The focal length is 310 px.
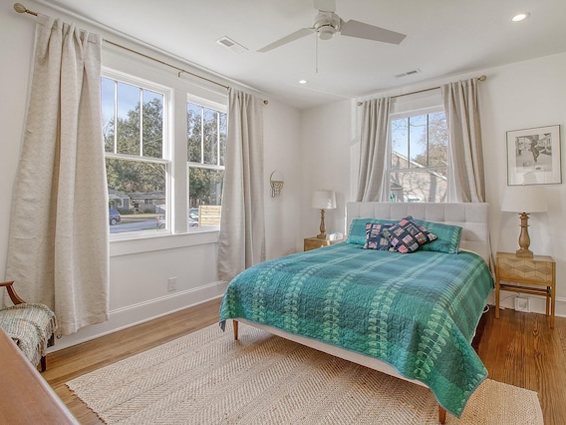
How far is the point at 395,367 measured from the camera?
5.81 feet

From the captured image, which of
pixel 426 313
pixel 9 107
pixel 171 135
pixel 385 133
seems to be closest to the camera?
pixel 426 313

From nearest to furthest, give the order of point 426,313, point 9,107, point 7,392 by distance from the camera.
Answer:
point 7,392 < point 426,313 < point 9,107

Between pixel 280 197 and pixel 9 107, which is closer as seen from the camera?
pixel 9 107

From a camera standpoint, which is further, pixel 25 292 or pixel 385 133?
pixel 385 133

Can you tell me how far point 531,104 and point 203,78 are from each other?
3706 mm

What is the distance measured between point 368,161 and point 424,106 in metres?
0.99

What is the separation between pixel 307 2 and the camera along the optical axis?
239cm

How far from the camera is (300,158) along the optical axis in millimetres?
5204

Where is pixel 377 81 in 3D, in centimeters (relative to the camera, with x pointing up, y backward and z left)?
(168, -393, -121)

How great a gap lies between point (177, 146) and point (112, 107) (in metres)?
0.71

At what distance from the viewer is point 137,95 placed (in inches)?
128

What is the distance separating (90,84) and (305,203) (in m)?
3.34

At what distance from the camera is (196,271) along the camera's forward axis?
374 centimetres

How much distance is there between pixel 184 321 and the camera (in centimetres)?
318

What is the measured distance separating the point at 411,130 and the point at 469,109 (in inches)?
30.0

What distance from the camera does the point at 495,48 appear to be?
9.96 ft

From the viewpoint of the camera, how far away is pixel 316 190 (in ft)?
16.4

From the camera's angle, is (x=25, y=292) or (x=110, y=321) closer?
(x=25, y=292)

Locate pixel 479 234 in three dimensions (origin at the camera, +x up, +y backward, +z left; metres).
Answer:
(-0.25, -3.38, -2.20)

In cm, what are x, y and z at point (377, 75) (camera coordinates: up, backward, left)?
(168, -375, -116)

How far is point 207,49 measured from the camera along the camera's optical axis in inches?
126

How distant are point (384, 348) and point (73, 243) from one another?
2509 mm
